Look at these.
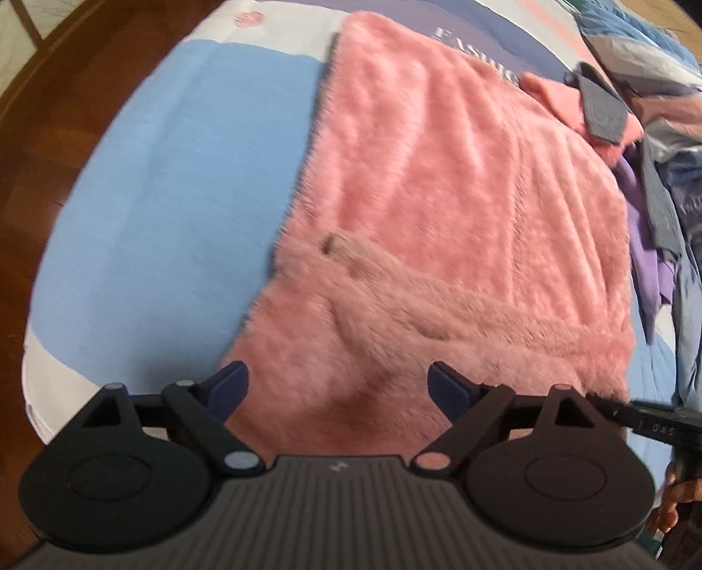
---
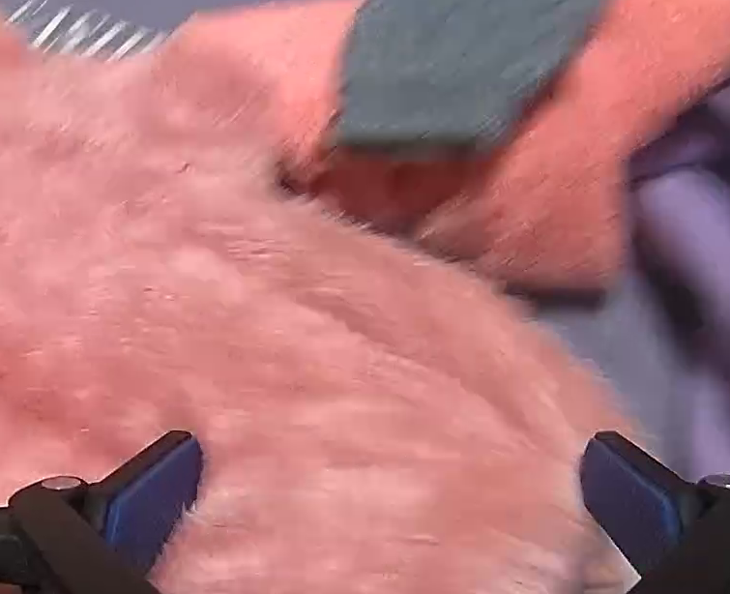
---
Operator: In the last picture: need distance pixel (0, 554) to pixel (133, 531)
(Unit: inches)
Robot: 1.0 inches.
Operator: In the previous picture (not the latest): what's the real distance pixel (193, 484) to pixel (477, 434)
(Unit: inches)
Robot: 2.6 inches.
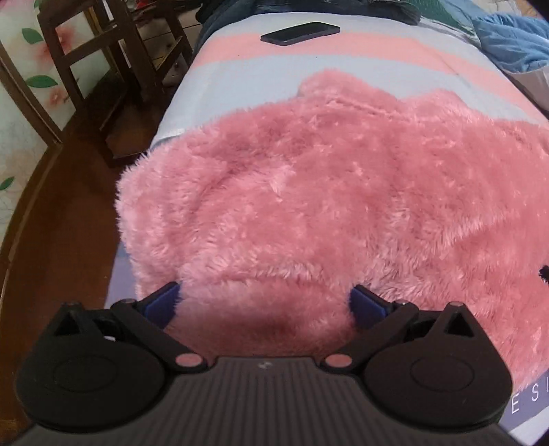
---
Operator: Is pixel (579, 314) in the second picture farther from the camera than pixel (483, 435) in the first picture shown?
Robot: Yes.
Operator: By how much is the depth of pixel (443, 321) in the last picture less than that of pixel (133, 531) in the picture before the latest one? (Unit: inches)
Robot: 1.4 inches.
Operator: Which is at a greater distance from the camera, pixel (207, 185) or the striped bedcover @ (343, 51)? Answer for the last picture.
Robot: The striped bedcover @ (343, 51).
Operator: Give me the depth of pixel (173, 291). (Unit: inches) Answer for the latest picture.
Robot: 4.7 inches.
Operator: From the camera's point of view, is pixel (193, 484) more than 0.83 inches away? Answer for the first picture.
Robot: Yes.
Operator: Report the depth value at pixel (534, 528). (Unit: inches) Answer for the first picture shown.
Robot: 1.5 inches.
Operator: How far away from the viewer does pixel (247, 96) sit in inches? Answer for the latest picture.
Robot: 11.6 inches.
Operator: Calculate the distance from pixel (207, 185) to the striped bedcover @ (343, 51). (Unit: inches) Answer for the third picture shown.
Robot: 14.8 inches.
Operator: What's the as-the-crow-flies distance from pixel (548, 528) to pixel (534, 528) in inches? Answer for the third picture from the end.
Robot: 0.1 inches.
